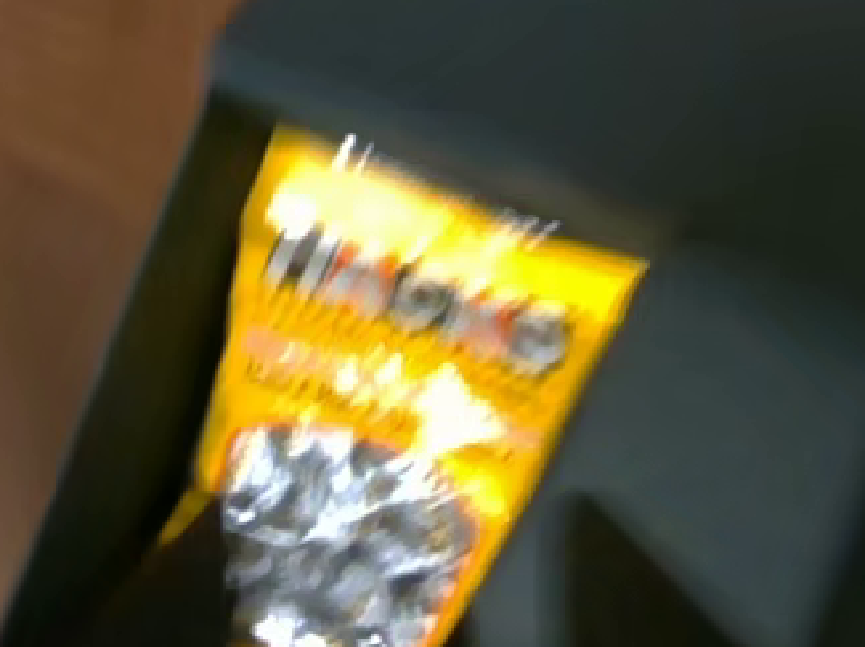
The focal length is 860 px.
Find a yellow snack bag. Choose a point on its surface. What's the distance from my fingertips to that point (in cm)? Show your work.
Where the fingertips would meet: at (385, 559), depth: about 9.5 cm
Yellow snack bag: at (423, 314), depth: about 25.1 cm
Forward = object depth - fingertip depth = 25.1 - 9.5 = 15.6 cm
Right of the fingertips: about 1.1 cm
Down from the fingertips: about -1.4 cm
Total distance = sqrt(forward^2 + right^2 + down^2) = sqrt(15.6^2 + 1.1^2 + (-1.4)^2) = 15.7 cm
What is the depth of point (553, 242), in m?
0.252
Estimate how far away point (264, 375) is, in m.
0.256
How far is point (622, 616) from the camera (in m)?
0.066
